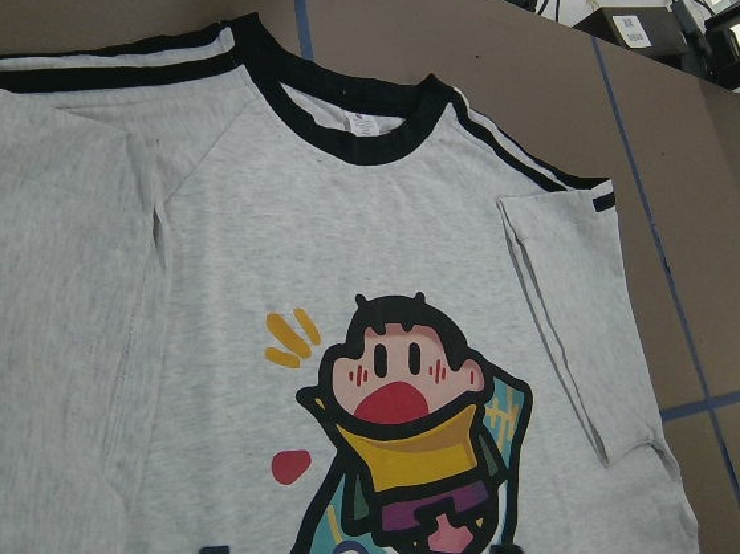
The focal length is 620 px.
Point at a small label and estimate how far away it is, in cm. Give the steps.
Pixel: (629, 27)
Endpoints: (623, 15), (640, 46)
Apparent size = √((640 − 623)² + (46 − 15)²) = 35 px
Real size ≈ 5.0 cm
Depth = focal length × real size / apparent size = 620 × 5.0 / 35 = 88.6 cm
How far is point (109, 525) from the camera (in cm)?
26.0
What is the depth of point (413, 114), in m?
0.458
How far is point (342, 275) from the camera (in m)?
0.375
